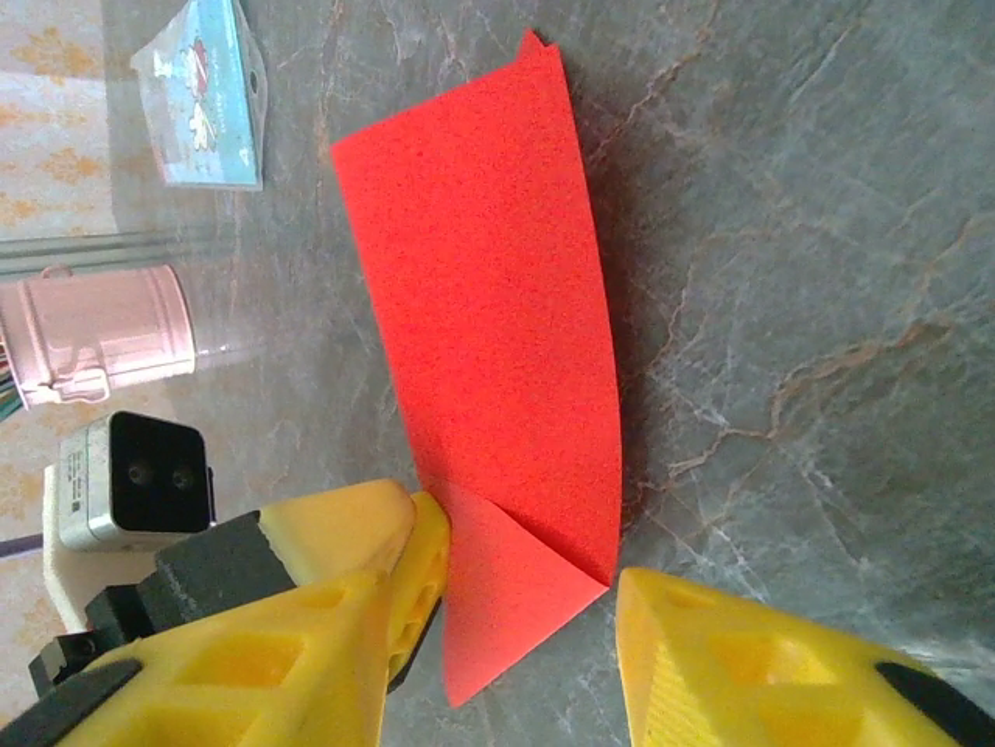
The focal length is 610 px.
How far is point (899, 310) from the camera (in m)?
0.08
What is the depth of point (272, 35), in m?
0.23
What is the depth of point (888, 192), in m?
0.08
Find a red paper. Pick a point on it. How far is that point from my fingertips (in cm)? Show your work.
Where the fingertips would meet: at (506, 597), depth ≈ 9.3 cm
Red paper: at (464, 190), depth ≈ 13.9 cm
Forward = object depth - fingertip depth = 13.9 - 9.3 = 4.6 cm
Right of the fingertips ≈ -0.9 cm
Down from the fingertips ≈ -7.6 cm
Straight-line distance = √(forward² + right² + down²) = √(4.6² + (-0.9)² + (-7.6)²) = 8.9 cm
